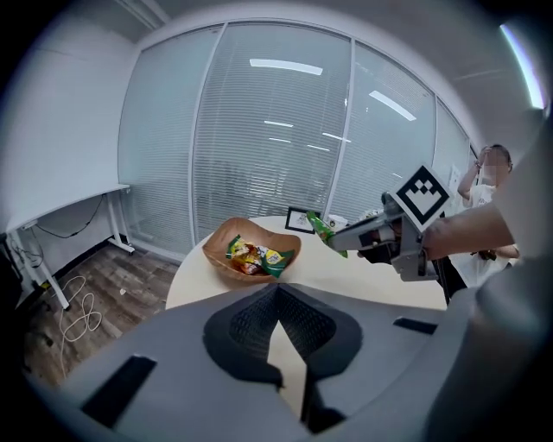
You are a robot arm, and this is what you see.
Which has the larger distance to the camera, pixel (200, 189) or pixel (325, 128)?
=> Pixel (200, 189).
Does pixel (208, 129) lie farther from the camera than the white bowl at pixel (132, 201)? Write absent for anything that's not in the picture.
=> absent
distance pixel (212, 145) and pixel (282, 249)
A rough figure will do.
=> 93 cm.
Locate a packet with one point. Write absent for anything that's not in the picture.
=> (321, 229)
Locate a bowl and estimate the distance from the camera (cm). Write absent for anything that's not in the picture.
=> (216, 250), 32 cm
